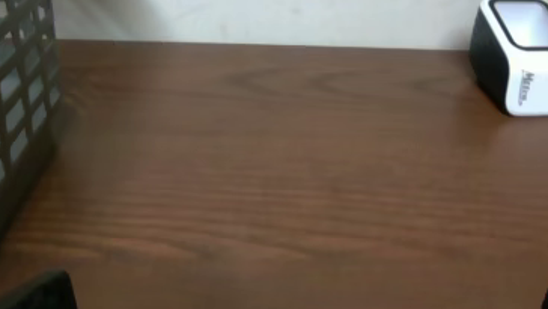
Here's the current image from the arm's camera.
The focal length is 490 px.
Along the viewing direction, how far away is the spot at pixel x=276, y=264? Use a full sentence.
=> The distance from the camera to the spot at pixel x=276, y=264 is 0.323 metres.
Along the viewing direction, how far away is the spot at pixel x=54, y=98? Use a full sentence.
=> The distance from the camera to the spot at pixel x=54, y=98 is 0.400 metres.
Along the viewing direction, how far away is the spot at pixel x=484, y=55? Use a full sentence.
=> The distance from the camera to the spot at pixel x=484, y=55 is 0.503 metres.
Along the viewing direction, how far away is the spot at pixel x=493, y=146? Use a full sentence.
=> The distance from the camera to the spot at pixel x=493, y=146 is 0.431 metres.
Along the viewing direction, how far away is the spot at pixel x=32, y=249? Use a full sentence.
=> The distance from the camera to the spot at pixel x=32, y=249 is 0.335 metres.
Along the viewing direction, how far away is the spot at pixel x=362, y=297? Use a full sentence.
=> The distance from the camera to the spot at pixel x=362, y=297 is 0.300 metres.
